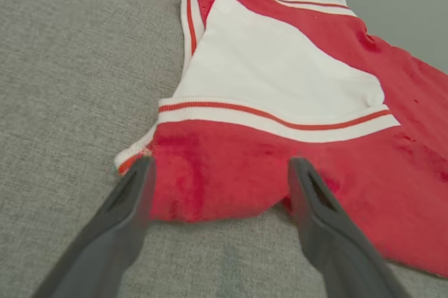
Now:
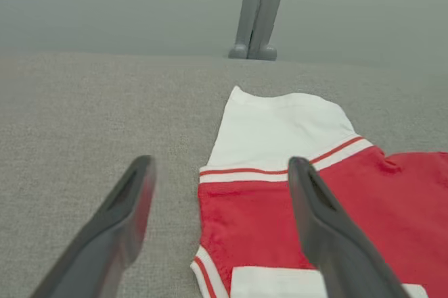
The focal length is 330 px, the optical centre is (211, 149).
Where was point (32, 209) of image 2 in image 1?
out of view
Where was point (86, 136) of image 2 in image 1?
out of view
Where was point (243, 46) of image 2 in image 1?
out of view
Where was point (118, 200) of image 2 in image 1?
on the gripper
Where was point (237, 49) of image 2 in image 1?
out of view
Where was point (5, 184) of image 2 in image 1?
out of view
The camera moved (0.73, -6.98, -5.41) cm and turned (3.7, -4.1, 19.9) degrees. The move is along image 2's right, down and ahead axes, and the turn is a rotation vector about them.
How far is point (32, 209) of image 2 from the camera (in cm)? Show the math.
Same point in image 1: out of view, so can't triangulate
Depth by eye ≈ 23.3 cm
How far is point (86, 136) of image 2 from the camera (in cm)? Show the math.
Same point in image 1: out of view, so can't triangulate
Depth by eye ≈ 28.6 cm
